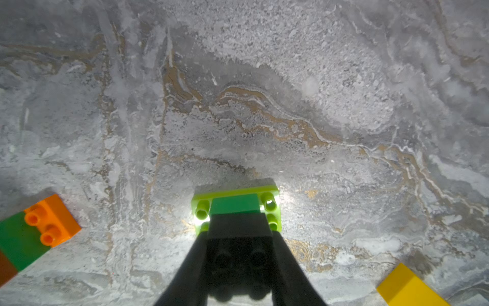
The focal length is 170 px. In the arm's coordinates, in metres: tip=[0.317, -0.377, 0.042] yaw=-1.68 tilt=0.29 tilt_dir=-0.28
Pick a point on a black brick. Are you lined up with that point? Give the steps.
Black brick: pixel (238, 254)
Going straight down, the gripper lands at: (241, 241)
Gap right in the image ≈ -0.003 m
Gap up in the image ≈ 0.006 m (measured in the arm's xy plane; from this camera angle, the point appears below the landing spot)
Image right, in the arm's axes = (cos(yaw), sin(yaw)) = (cos(-1.68), sin(-1.68)) = (-0.109, -0.994)
Image up, in the arm's axes = (-sin(yaw), cos(yaw)) = (0.994, -0.109)
Move = gap right × image right + gap up × image up = -0.003 × (-0.109, -0.994) + 0.006 × (0.994, -0.109) = (0.006, 0.002) m
New position = tip + move = (0.317, -0.377) + (0.006, 0.002) = (0.323, -0.375) m
Length of the move = √(0.006² + 0.002²) = 0.006 m
Lined up (within 0.02 m)? 0.006 < 0.02, so yes
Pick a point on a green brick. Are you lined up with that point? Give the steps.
Green brick: pixel (233, 205)
Going straight down, the gripper lands at: (241, 241)
Gap right in the image ≈ -0.005 m
Gap up in the image ≈ 0.014 m
Image right, in the arm's axes = (cos(yaw), sin(yaw)) = (cos(-1.68), sin(-1.68)) = (-0.109, -0.994)
Image up, in the arm's axes = (-sin(yaw), cos(yaw)) = (0.994, -0.109)
Move = gap right × image right + gap up × image up = -0.005 × (-0.109, -0.994) + 0.014 × (0.994, -0.109) = (0.014, 0.003) m
New position = tip + move = (0.317, -0.377) + (0.014, 0.003) = (0.331, -0.374) m
Length of the move = √(0.014² + 0.003²) = 0.014 m
Lined up (within 0.02 m)? 0.014 < 0.02, so yes
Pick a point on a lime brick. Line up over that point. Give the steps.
Lime brick: pixel (270, 204)
Going straight down, the gripper lands at: (241, 241)
Gap right in the image ≈ 0.021 m
Gap up in the image ≈ 0.008 m
Image right, in the arm's axes = (cos(yaw), sin(yaw)) = (cos(-1.68), sin(-1.68)) = (-0.109, -0.994)
Image up, in the arm's axes = (-sin(yaw), cos(yaw)) = (0.994, -0.109)
Move = gap right × image right + gap up × image up = 0.021 × (-0.109, -0.994) + 0.008 × (0.994, -0.109) = (0.006, -0.022) m
New position = tip + move = (0.317, -0.377) + (0.006, -0.022) = (0.323, -0.399) m
Length of the move = √(0.006² + (-0.022)²) = 0.023 m
Lined up already (within 0.02 m)? 0.023 ≥ 0.02, so no
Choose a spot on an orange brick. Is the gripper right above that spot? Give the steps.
Orange brick: pixel (52, 220)
Going straight down, the gripper lands at: (241, 241)
Gap right in the image ≈ -0.128 m
Gap up in the image ≈ 0.000 m
Image right, in the arm's axes = (cos(yaw), sin(yaw)) = (cos(-1.68), sin(-1.68)) = (-0.109, -0.994)
Image up, in the arm's axes = (-sin(yaw), cos(yaw)) = (0.994, -0.109)
Move = gap right × image right + gap up × image up = -0.128 × (-0.109, -0.994) + 0.000 × (0.994, -0.109) = (0.014, 0.127) m
New position = tip + move = (0.317, -0.377) + (0.014, 0.127) = (0.331, -0.250) m
Length of the move = √(0.014² + 0.127²) = 0.128 m
Lined up (within 0.02 m)? 0.128 ≥ 0.02, so no
